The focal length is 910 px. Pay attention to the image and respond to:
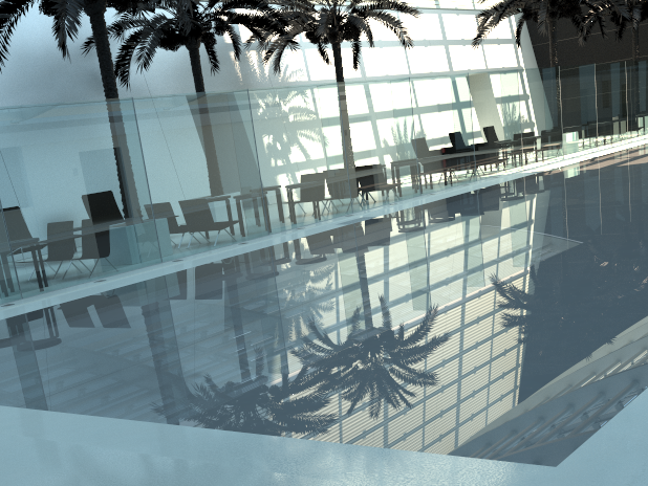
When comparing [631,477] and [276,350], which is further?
[276,350]

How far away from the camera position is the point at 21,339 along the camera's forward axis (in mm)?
9965

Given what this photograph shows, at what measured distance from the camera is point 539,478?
4.15m

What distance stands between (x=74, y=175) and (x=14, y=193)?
45.0 inches

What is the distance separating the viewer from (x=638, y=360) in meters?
5.95

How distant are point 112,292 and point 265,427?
7.81m

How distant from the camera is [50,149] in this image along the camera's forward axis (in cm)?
1379

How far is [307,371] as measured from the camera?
268 inches

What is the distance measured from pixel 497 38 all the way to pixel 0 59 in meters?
28.4

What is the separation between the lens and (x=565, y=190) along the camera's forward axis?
1891cm

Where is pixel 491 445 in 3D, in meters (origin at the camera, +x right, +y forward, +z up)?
(0.88, 4.70, -1.05)

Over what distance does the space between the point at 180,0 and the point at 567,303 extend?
29.1 feet

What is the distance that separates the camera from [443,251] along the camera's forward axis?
12.4 m

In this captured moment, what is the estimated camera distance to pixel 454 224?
15467mm

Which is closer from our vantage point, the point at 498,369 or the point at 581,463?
the point at 581,463

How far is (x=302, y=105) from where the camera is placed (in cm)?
1869

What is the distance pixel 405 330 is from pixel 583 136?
2395cm

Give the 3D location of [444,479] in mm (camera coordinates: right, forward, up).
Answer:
(577, 4263, -1117)

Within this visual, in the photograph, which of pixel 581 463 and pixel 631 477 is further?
pixel 581 463

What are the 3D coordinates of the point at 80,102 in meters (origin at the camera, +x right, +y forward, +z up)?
(-3.67, 14.30, 2.08)

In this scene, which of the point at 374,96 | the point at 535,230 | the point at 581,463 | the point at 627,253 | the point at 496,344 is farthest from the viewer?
the point at 374,96

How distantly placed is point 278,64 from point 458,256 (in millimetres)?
17058

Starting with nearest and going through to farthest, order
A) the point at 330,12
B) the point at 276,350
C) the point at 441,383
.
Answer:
the point at 441,383, the point at 276,350, the point at 330,12
